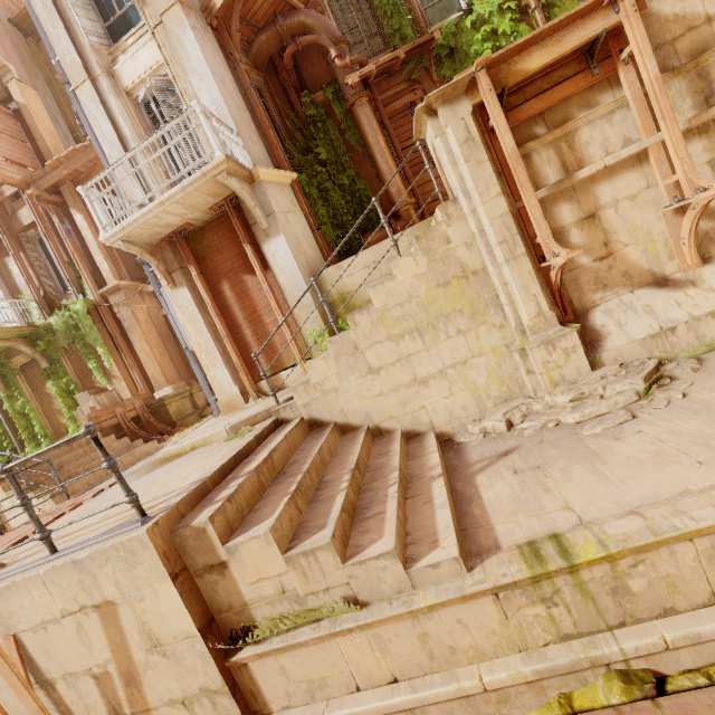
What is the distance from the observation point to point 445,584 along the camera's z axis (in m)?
2.87

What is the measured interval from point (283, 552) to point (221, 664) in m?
1.15

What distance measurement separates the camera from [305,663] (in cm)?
309

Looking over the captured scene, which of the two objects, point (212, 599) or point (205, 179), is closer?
point (212, 599)

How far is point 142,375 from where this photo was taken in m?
13.8

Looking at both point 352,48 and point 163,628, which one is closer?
point 163,628

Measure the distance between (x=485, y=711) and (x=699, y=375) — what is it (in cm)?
425

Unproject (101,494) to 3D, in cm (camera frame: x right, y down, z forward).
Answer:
(-451, 241, 629)

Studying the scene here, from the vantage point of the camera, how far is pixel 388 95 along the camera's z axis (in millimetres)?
9750

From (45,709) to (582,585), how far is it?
454 cm

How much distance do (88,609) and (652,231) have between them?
309 inches

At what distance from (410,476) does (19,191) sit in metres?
18.4

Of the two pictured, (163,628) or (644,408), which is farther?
(644,408)

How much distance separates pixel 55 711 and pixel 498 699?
163 inches

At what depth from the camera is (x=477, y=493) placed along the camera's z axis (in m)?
3.94

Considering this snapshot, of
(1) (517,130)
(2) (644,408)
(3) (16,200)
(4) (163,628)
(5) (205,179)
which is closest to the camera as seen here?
(4) (163,628)

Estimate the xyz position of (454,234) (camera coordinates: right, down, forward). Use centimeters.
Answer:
(141, -180, 522)

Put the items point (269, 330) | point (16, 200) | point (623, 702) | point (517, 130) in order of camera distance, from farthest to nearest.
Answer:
point (16, 200) → point (269, 330) → point (517, 130) → point (623, 702)

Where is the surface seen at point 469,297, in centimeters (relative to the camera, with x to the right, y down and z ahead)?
(167, -89, 532)

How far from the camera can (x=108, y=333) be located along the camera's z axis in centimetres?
1368

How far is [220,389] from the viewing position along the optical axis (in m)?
8.80

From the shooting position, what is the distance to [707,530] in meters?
2.45

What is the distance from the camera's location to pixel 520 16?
9047mm
